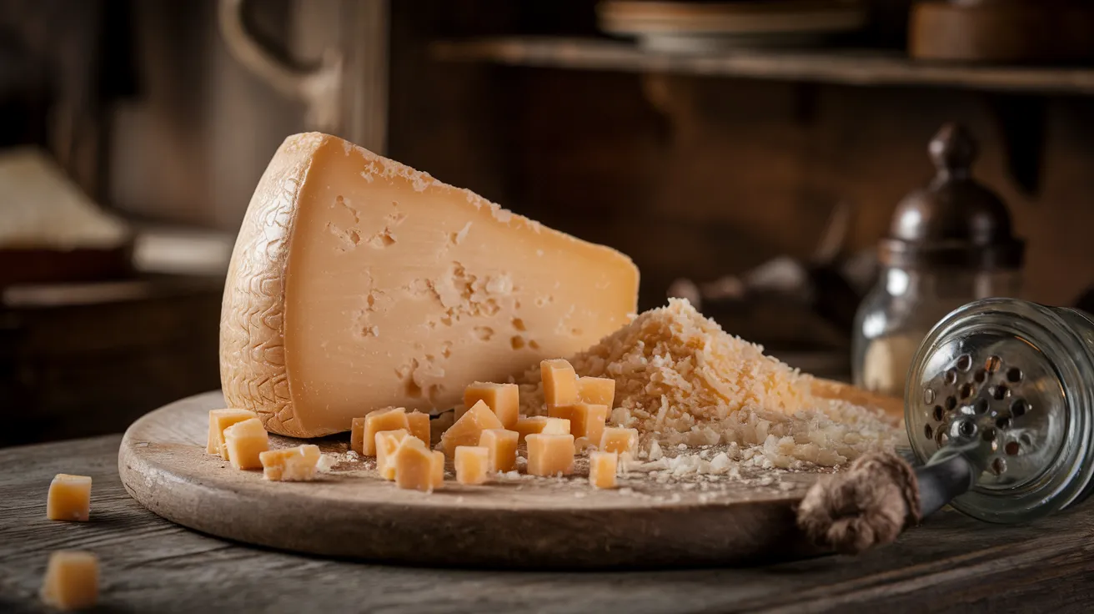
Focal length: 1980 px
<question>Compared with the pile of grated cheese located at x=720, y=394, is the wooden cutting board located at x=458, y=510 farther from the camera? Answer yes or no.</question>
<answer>No</answer>
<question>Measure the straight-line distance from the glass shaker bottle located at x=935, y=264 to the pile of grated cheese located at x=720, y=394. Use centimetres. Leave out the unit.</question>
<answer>17.4</answer>
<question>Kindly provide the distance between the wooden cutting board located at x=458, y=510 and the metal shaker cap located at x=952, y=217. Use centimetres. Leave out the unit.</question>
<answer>34.7</answer>
